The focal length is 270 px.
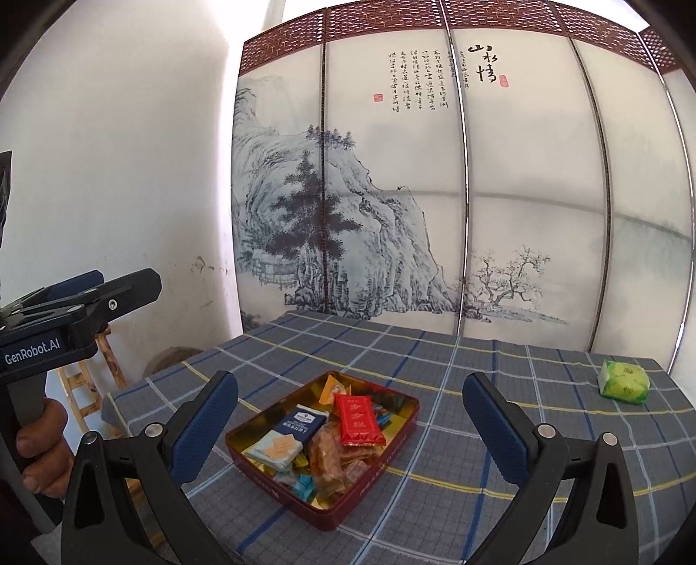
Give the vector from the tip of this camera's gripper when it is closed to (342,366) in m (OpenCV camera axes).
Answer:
(-0.016, 0.122, 0.448)

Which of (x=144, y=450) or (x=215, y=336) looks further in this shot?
(x=215, y=336)

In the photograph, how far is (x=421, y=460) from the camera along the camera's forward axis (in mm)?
310

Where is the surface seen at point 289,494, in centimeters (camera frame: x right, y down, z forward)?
(-6.1, 20.6, 21.5)

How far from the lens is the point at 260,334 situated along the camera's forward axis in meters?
0.74

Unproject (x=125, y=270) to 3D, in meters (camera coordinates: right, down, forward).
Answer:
(-0.873, -0.093, 0.772)

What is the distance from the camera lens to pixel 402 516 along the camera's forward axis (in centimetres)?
22.2

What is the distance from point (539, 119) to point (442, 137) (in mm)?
348

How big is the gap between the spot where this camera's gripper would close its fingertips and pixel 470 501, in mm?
277

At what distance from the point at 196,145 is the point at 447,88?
1.06m

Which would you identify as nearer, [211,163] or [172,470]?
[172,470]

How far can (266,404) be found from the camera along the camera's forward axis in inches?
17.13

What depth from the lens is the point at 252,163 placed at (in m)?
1.00

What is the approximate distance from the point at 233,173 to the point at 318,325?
2.680 feet

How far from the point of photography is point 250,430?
12.82 inches

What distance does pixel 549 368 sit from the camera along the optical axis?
1.636 ft

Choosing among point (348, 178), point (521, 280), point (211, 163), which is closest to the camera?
point (521, 280)

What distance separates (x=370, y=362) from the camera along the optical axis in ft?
1.96

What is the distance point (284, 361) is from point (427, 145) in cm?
77.0

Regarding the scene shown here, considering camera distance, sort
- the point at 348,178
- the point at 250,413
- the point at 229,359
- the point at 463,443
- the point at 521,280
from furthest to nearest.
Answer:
the point at 348,178
the point at 521,280
the point at 229,359
the point at 250,413
the point at 463,443

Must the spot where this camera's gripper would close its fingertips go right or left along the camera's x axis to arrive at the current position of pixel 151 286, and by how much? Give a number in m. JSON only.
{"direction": "left", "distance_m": 0.110}

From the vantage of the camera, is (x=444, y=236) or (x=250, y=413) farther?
(x=444, y=236)

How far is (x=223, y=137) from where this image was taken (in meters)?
1.02

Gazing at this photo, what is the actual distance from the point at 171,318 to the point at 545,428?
125.5 cm

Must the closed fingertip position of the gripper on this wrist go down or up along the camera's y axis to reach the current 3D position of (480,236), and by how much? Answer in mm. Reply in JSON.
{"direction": "up", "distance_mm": 219}

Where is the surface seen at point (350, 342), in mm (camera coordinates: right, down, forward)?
(4, 126, 699)

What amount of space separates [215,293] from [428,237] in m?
0.99
